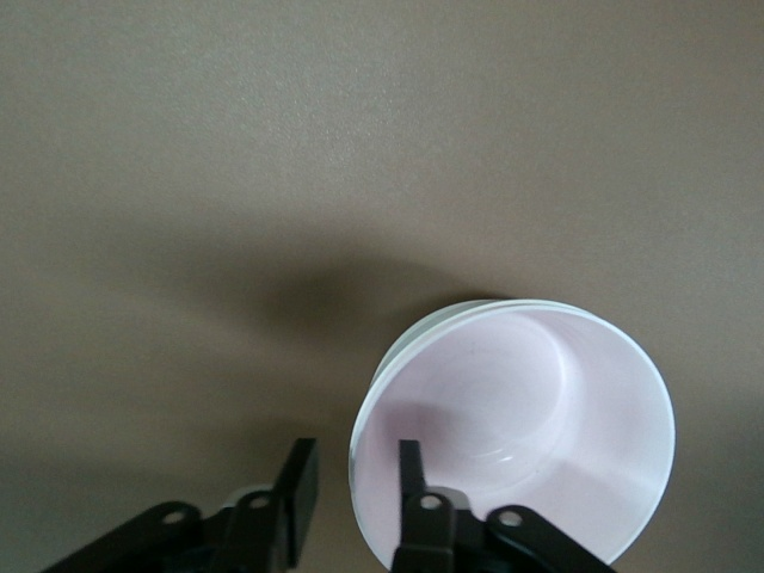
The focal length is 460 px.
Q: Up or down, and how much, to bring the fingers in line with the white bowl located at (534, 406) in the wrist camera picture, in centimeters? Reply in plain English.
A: Should be 1.0 cm up.
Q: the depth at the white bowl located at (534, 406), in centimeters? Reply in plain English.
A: 19.7 cm, roughly.
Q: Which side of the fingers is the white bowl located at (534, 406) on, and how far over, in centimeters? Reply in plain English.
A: Should be 7.3 cm to the right.
